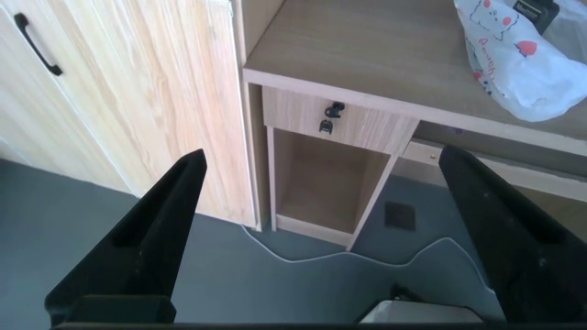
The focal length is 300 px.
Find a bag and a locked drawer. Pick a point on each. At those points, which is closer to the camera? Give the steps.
Bag: at (528, 64), depth ≈ 42.9 cm
Locked drawer: at (358, 126), depth ≈ 55.4 cm
Depths: 42.9 < 55.4
Closer to the camera: bag
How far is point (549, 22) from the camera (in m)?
0.51
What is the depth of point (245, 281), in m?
0.95
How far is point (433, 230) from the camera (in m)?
1.07
